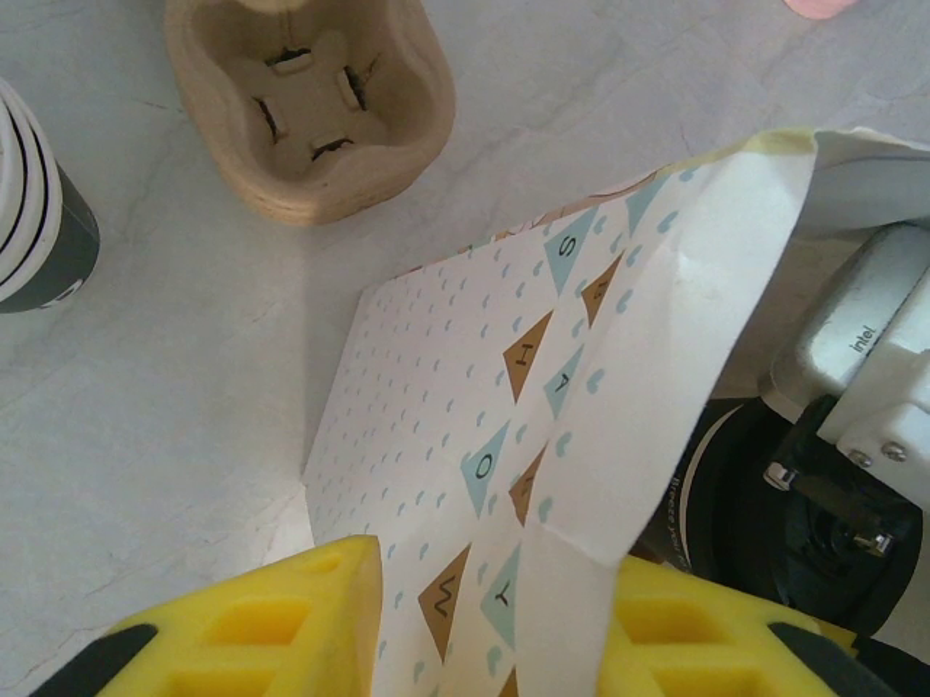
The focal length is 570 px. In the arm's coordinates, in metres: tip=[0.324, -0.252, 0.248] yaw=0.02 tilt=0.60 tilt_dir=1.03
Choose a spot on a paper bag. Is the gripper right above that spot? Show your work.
Paper bag: at (480, 365)
Going straight down, the gripper lands at: (461, 565)
Gap right in the image ≈ 0.015 m
Gap up in the image ≈ 0.033 m
Image right, in the arm's axes = (cos(yaw), sin(yaw)) = (cos(0.02), sin(0.02)) = (1.000, 0.020)
Image up, in the arm's axes = (-sin(yaw), cos(yaw)) = (-0.020, 1.000)
Move = gap right × image right + gap up × image up = 0.015 × (1.000, 0.020) + 0.033 × (-0.020, 1.000) = (0.014, 0.033) m
Target = tip + move = (0.324, -0.252) + (0.014, 0.033) = (0.338, -0.219) m
Distance to move = √(0.014² + 0.033²) = 0.036 m
Lined up (within 0.02 m)? 0.036 ≥ 0.02, so no
